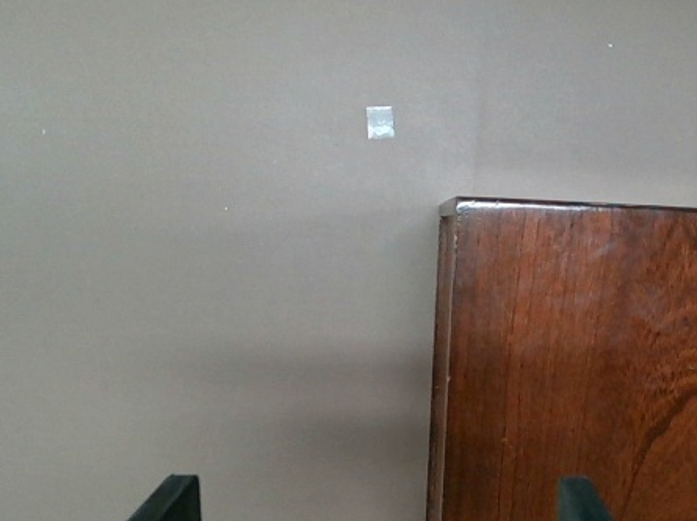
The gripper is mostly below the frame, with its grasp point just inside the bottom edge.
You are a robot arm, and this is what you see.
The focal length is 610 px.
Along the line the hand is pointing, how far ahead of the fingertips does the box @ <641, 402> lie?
21.5 cm
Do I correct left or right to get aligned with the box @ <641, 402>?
right
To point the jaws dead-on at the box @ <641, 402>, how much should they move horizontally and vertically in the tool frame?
15.1 cm to the right, then 4.2 cm down
